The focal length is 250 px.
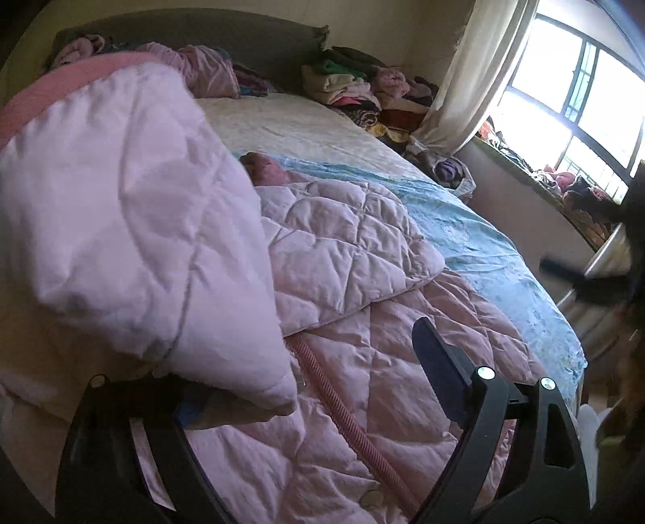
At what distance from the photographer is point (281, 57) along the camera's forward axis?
1329 mm

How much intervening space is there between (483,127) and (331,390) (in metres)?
2.180

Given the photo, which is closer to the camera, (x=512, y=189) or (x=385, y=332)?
(x=385, y=332)

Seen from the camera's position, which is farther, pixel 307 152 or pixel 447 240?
pixel 307 152

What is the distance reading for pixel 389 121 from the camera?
1.482 metres

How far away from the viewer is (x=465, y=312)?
238mm

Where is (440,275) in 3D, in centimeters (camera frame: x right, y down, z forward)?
(14.4, 2.2, 28.0)

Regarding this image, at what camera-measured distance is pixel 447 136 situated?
4.885ft

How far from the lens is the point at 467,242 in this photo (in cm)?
46.3

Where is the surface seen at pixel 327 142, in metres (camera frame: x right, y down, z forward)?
(0.015, -0.351, 0.699)

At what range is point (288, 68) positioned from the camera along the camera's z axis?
1406 mm

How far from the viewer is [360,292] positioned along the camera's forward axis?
0.653 feet

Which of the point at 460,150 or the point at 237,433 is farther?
the point at 460,150

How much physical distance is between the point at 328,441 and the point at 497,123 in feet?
8.162

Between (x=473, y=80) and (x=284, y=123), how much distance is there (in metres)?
1.530

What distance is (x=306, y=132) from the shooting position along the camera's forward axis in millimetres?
732

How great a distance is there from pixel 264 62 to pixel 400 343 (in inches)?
73.79

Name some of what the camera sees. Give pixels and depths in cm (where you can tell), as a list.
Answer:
- curtain (479, 76): 115.1 cm
- bed (306, 125): 81.0 cm
- grey headboard (250, 36)
- puffy pink sleeve (133, 225)
- darker pink trim strip (346, 415): 13.6 cm
